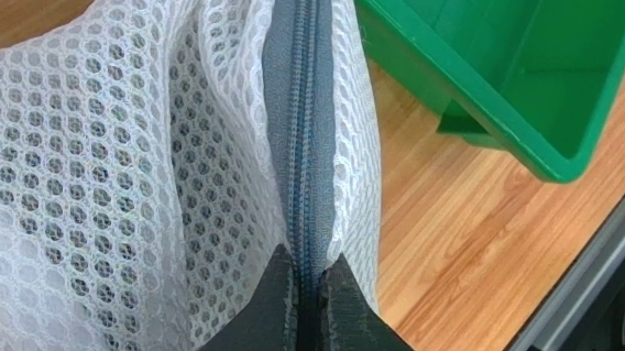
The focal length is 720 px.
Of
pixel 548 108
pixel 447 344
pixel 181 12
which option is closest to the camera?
pixel 181 12

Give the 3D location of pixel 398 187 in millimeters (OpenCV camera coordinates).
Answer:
(42, 6, 347)

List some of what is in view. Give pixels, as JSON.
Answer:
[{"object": "mesh", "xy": [14, 166]}]

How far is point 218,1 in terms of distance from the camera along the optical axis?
0.159m

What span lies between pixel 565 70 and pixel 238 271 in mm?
255

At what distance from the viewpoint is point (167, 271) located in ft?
0.475

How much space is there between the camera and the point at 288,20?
5.79 inches

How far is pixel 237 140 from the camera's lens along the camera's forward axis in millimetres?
151

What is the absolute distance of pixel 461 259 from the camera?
377 millimetres

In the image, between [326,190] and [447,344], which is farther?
[447,344]

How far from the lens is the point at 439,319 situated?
371mm

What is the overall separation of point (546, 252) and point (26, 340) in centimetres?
34.1

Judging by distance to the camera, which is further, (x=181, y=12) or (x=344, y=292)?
(x=181, y=12)

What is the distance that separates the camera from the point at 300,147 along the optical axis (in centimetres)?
13.4

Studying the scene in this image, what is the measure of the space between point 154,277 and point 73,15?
0.474ft

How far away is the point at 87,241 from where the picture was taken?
141 mm

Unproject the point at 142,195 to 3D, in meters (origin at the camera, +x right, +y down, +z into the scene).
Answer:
(-0.034, 0.004, 0.145)

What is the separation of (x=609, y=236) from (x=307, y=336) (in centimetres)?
40.2
